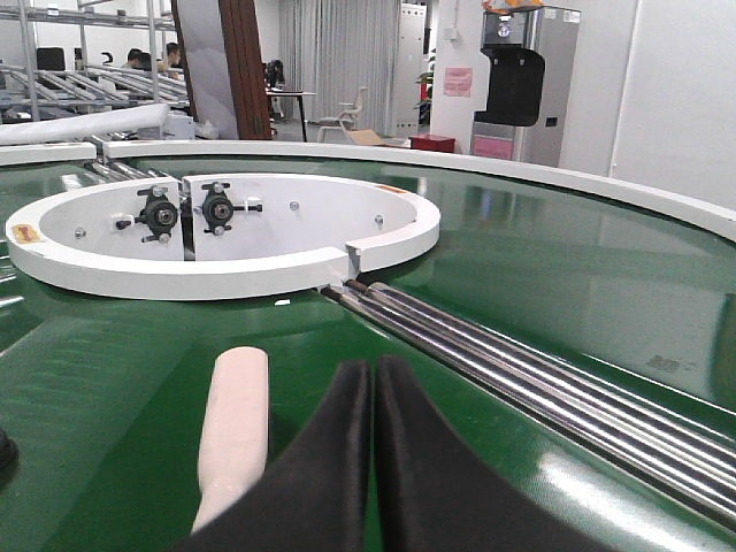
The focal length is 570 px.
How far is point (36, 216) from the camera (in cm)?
79.2
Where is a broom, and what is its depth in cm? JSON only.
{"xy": [236, 431], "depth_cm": 32.2}
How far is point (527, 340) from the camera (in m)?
0.58
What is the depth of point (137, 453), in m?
0.39
